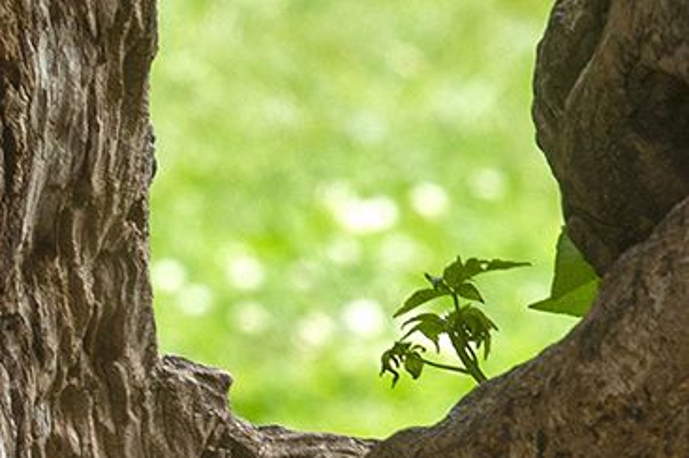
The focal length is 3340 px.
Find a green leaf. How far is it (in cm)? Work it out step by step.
Location: (569, 282)
Edges: (566, 231), (567, 314)
Apparent span = sqrt((567 - 566)^2 + (314 - 231)^2) = 83 px
Actual span ≈ 4.7 cm
Distance from the camera = focal length * actual span / apparent span = 3340 * 4.7 / 83 = 189.1 cm
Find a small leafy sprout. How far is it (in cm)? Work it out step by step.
Location: (447, 323)
Edges: (395, 383), (496, 259)
Apparent span = sqrt((496 - 395)^2 + (383 - 259)^2) = 160 px
Actual span ≈ 9.2 cm
Distance from the camera = focal length * actual span / apparent span = 3340 * 9.2 / 160 = 192.0 cm
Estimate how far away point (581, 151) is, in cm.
178.9
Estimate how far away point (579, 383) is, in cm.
170.2
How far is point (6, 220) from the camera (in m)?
1.74
